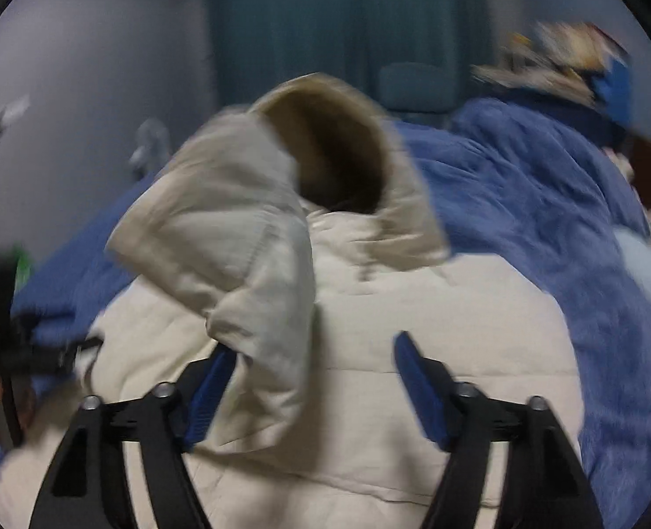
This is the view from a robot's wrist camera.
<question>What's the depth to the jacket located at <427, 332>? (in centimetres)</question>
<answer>24.9 cm.</answer>
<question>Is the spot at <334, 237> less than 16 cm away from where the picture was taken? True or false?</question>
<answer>False.</answer>
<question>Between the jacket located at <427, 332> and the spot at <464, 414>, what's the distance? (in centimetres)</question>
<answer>19.5 cm.</answer>
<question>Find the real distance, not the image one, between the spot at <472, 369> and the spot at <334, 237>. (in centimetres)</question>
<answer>22.1 cm.</answer>
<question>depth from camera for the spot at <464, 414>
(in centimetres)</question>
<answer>6.4 cm.</answer>
